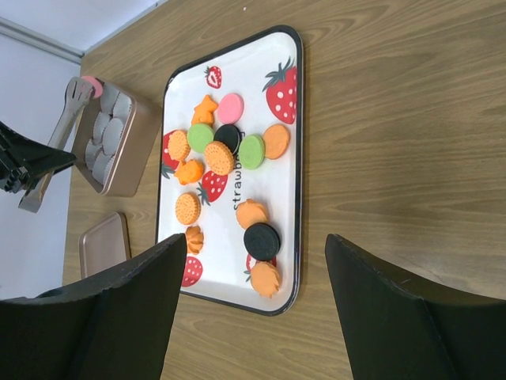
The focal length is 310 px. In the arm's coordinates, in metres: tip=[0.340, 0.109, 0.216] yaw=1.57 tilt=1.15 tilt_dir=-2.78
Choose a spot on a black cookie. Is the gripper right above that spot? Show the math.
Black cookie: pixel (262, 241)
Spot straight below the gripper: (379, 229)
Error right in the picture ≈ -0.128 m
Error up in the picture ≈ -0.013 m
Picture right, in the arm's axes = (cos(yaw), sin(yaw)) = (cos(1.57), sin(1.57)) = (0.001, 1.000)
Picture up, in the arm's axes = (-sin(yaw), cos(yaw)) = (-1.000, 0.001)
Move = error right * picture right + error up * picture up = -0.128 * (0.001, 1.000) + (-0.013) * (-1.000, 0.001) = (0.013, -0.128) m
Target = tip + move = (0.340, 0.109) + (0.013, -0.128) = (0.353, -0.019) m
Length of the move = sqrt(0.013^2 + (-0.128)^2) = 0.129 m
Lined up (within 0.02 m)? 0.129 >= 0.02, so no
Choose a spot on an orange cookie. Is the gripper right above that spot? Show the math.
Orange cookie: pixel (218, 154)
Spot straight below the gripper: (379, 229)
Error right in the picture ≈ -0.194 m
Error up in the picture ≈ 0.100 m
Picture right, in the arm's axes = (cos(yaw), sin(yaw)) = (cos(1.57), sin(1.57)) = (0.001, 1.000)
Picture up, in the arm's axes = (-sin(yaw), cos(yaw)) = (-1.000, 0.001)
Move = error right * picture right + error up * picture up = -0.194 * (0.001, 1.000) + 0.100 * (-1.000, 0.001) = (-0.100, -0.194) m
Target = tip + move = (0.340, 0.109) + (-0.100, -0.194) = (0.240, -0.085) m
Length of the move = sqrt((-0.100)^2 + (-0.194)^2) = 0.218 m
Lined up (within 0.02 m)? 0.218 >= 0.02, so no
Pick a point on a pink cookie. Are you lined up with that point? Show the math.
Pink cookie: pixel (231, 107)
Spot straight below the gripper: (379, 229)
Error right in the picture ≈ -0.189 m
Error up in the picture ≈ 0.171 m
Picture right, in the arm's axes = (cos(yaw), sin(yaw)) = (cos(1.57), sin(1.57)) = (0.001, 1.000)
Picture up, in the arm's axes = (-sin(yaw), cos(yaw)) = (-1.000, 0.001)
Move = error right * picture right + error up * picture up = -0.189 * (0.001, 1.000) + 0.171 * (-1.000, 0.001) = (-0.171, -0.189) m
Target = tip + move = (0.340, 0.109) + (-0.171, -0.189) = (0.169, -0.080) m
Length of the move = sqrt((-0.171)^2 + (-0.189)^2) = 0.255 m
Lined up (within 0.02 m)? 0.255 >= 0.02, so no
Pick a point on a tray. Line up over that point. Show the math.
Tray: pixel (245, 62)
Spot straight below the gripper: (379, 229)
Error right in the picture ≈ -0.167 m
Error up in the picture ≈ 0.233 m
Picture right, in the arm's axes = (cos(yaw), sin(yaw)) = (cos(1.57), sin(1.57)) = (0.001, 1.000)
Picture up, in the arm's axes = (-sin(yaw), cos(yaw)) = (-1.000, 0.001)
Move = error right * picture right + error up * picture up = -0.167 * (0.001, 1.000) + 0.233 * (-1.000, 0.001) = (-0.233, -0.167) m
Target = tip + move = (0.340, 0.109) + (-0.233, -0.167) = (0.107, -0.058) m
Length of the move = sqrt((-0.233)^2 + (-0.167)^2) = 0.287 m
Lined up before the move (within 0.02 m)? 0.287 >= 0.02, so no
